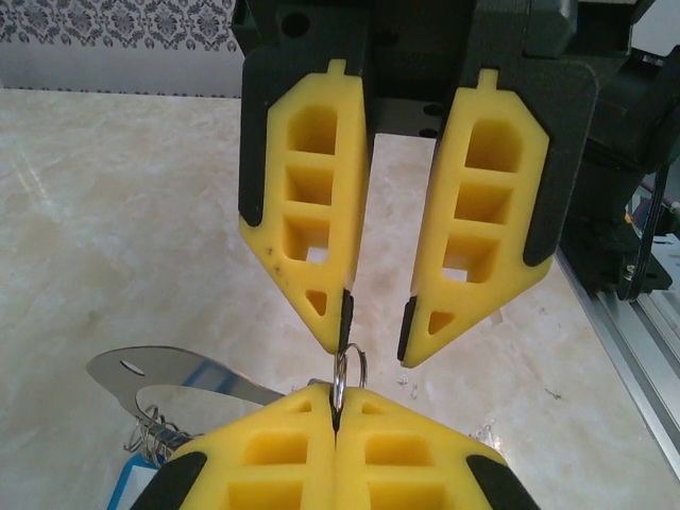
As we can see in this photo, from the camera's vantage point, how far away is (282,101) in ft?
0.293

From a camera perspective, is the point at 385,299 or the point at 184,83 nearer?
the point at 385,299

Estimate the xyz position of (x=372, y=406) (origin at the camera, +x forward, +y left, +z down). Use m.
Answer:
(0.082, -0.008, 0.029)

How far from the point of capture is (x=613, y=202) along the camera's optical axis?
0.355 meters

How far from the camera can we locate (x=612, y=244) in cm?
34.8

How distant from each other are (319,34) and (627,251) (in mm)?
356

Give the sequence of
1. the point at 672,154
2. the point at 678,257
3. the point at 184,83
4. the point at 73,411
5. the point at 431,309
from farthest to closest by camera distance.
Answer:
the point at 184,83 → the point at 678,257 → the point at 672,154 → the point at 73,411 → the point at 431,309

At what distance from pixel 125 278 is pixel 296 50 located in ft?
0.925

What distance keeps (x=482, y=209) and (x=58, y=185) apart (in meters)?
0.440

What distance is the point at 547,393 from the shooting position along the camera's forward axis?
26.1cm

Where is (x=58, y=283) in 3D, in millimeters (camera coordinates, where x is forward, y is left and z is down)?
(314, 208, 19)

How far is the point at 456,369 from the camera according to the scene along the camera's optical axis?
0.892 feet

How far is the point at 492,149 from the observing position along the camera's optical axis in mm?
90

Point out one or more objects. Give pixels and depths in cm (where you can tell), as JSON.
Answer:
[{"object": "keyring", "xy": [349, 372]}, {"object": "blue tag", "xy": [133, 478], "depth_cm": 21.6}, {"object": "pale marbled table", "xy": [128, 214], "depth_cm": 37.7}, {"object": "flat metal blade", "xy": [181, 373]}]

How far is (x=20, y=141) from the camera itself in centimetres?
46.4

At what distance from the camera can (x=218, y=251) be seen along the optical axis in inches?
13.61

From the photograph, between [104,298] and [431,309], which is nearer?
[431,309]

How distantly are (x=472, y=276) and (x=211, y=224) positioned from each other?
30.9 cm
